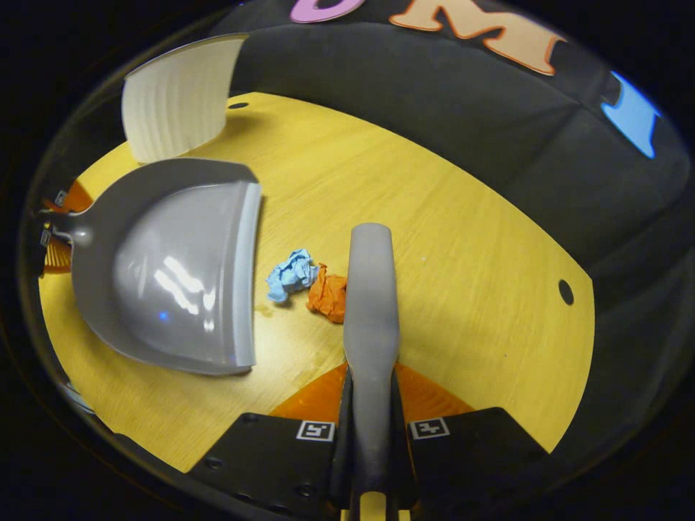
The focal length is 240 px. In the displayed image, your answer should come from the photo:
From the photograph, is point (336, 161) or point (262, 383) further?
point (336, 161)

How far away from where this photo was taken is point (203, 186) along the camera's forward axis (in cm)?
24.3

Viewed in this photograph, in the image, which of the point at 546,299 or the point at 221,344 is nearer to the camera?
the point at 221,344

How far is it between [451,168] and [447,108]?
167mm

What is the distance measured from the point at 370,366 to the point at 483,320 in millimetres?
212

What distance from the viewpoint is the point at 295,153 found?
350 mm

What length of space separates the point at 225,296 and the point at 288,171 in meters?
0.229

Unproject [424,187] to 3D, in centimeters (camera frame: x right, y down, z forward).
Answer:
(13.1, -14.6, 36.8)

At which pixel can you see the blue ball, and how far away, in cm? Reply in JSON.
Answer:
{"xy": [291, 274], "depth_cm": 19.6}

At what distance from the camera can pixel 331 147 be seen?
1.252 feet

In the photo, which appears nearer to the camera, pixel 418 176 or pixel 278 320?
pixel 278 320

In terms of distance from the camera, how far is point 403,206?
1.065 feet

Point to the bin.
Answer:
(177, 98)

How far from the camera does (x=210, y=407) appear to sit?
140 mm

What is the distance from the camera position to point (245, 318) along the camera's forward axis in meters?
0.186

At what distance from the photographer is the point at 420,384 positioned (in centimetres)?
10.0

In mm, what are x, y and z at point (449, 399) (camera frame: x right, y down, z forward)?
(45, 73, 81)

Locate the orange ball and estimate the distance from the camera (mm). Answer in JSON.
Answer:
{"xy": [329, 295], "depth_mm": 187}

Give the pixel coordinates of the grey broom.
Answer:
[371, 289]

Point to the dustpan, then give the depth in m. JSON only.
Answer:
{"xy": [173, 268], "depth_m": 0.189}

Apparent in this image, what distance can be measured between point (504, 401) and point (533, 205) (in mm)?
475

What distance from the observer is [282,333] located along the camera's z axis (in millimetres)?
192
